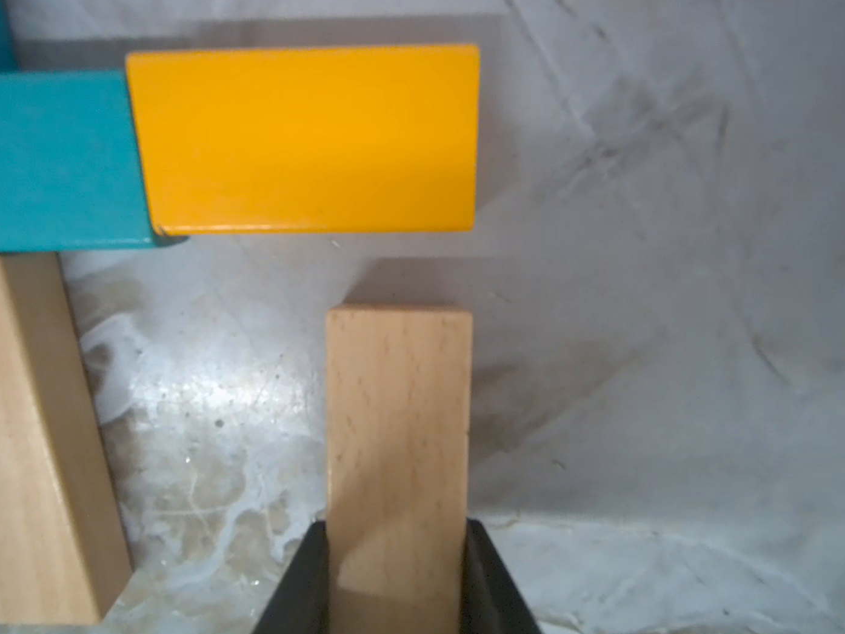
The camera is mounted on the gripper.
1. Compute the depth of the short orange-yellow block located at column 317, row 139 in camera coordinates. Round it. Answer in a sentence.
Along the camera's viewing axis, the short orange-yellow block located at column 317, row 139 is 7 centimeters out.
